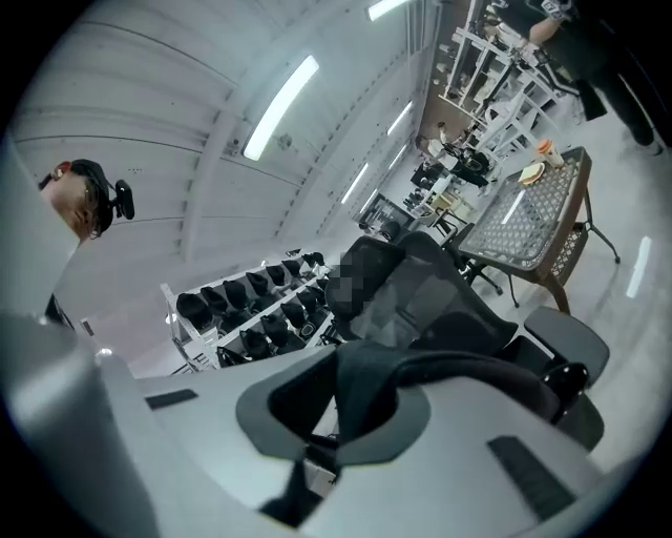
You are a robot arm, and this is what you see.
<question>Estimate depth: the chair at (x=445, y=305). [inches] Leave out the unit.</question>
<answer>18.9</answer>
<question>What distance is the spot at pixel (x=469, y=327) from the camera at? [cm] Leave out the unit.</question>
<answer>42.9</answer>
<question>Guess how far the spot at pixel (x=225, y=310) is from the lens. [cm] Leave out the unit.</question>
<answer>94.0</answer>
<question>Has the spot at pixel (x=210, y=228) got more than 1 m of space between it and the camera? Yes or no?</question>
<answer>Yes</answer>
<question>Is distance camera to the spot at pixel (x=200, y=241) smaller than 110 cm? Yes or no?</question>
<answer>No</answer>
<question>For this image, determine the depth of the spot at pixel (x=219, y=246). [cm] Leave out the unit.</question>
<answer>213.5</answer>
